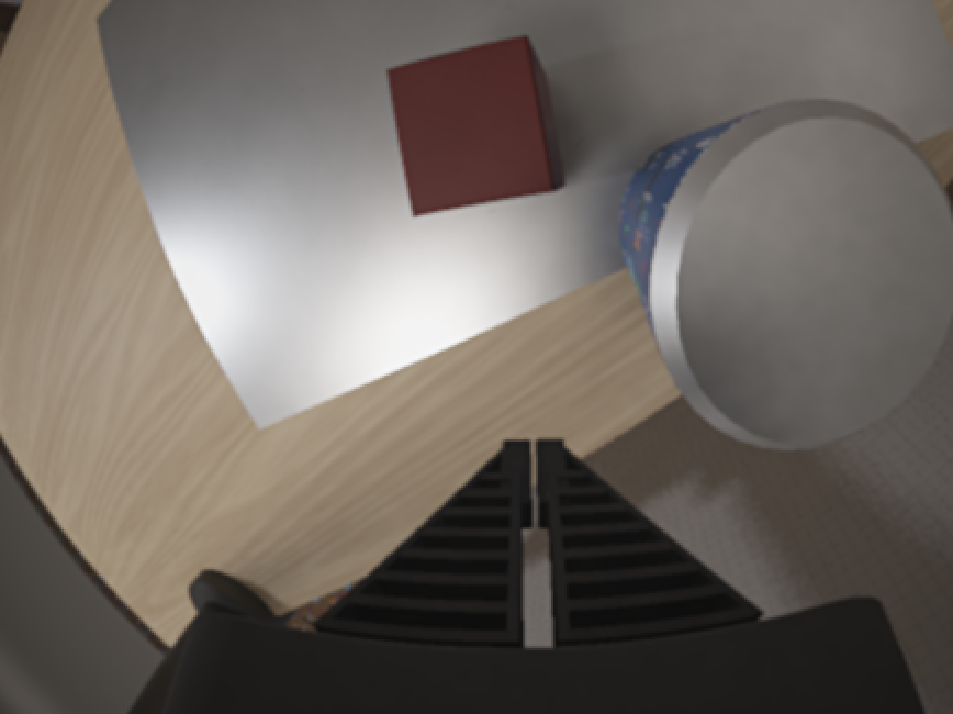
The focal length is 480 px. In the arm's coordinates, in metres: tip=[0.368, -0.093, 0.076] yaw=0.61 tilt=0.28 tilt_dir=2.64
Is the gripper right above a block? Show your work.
Block: at (475, 126)
Spot straight below the gripper: (558, 328)
Gap right in the image ~ -0.017 m
Gap up in the image ~ 0.078 m
Image right, in the arm's axes = (cos(yaw), sin(yaw)) = (cos(0.61), sin(0.61)) = (0.820, 0.573)
Image up, in the arm's axes = (-sin(yaw), cos(yaw)) = (-0.573, 0.820)
Move = gap right * image right + gap up * image up = -0.017 * (0.820, 0.573) + 0.078 * (-0.573, 0.820) = (-0.059, 0.054) m
Goal = tip + move = (0.368, -0.093) + (-0.059, 0.054) = (0.309, -0.039) m
Distance to move = sqrt((-0.059)**2 + 0.054**2) = 0.080 m
Lined up (within 0.02 m)? 0.080 >= 0.02, so no
